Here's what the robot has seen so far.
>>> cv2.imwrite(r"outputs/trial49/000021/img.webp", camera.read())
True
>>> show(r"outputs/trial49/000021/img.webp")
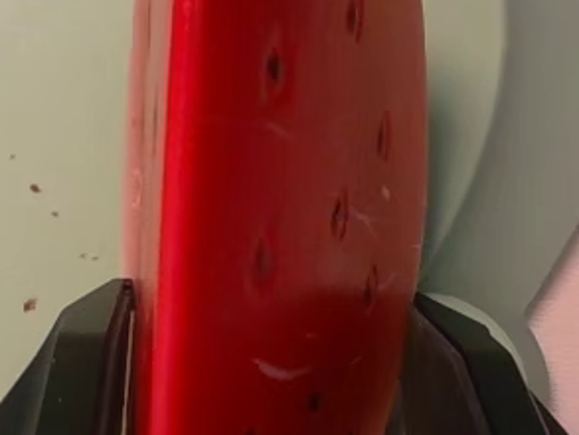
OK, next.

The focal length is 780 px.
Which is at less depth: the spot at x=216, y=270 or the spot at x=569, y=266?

The spot at x=216, y=270

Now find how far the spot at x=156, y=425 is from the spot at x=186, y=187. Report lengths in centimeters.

Around 2 centimetres

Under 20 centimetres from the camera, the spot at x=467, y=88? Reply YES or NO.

YES

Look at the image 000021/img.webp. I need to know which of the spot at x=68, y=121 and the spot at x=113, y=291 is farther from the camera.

The spot at x=68, y=121

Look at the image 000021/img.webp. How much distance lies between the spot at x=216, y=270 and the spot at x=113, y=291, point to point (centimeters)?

Around 4 centimetres

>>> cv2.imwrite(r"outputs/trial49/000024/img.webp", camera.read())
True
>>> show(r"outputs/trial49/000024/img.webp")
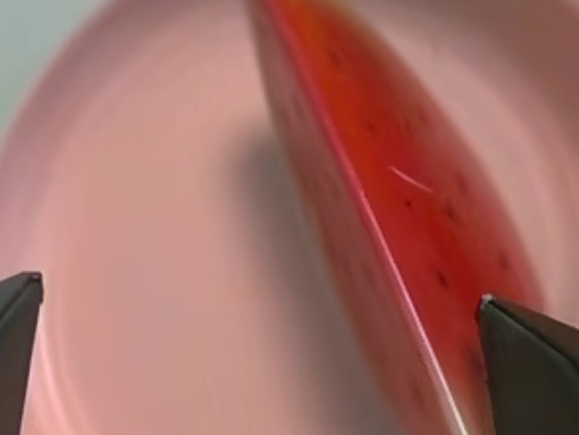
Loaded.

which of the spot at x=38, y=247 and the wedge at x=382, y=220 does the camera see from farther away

The spot at x=38, y=247

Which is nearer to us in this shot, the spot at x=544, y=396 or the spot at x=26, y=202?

The spot at x=544, y=396

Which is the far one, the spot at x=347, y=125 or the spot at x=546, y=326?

The spot at x=347, y=125

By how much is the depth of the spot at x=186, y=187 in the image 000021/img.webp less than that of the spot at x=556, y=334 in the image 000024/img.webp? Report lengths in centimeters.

4 centimetres

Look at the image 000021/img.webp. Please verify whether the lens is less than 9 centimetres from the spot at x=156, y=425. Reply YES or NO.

YES

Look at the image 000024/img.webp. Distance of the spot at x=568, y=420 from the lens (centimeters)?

Around 10 centimetres

